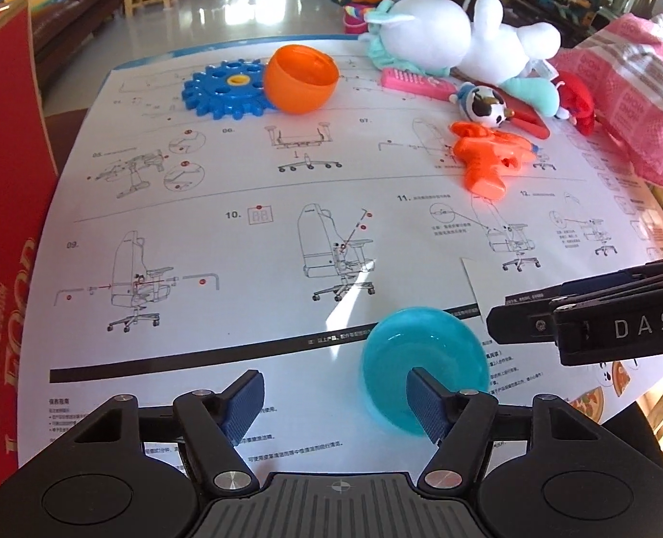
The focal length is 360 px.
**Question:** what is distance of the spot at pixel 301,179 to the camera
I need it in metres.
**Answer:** 0.278 m

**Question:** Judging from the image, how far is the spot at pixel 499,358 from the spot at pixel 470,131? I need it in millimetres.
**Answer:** 217 mm

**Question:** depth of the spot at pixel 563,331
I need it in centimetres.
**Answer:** 11.0 cm

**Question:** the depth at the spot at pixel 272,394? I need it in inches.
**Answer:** 7.4 in

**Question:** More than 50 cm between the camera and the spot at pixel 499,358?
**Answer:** no

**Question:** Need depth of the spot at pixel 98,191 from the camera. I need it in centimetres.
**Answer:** 25.4 cm

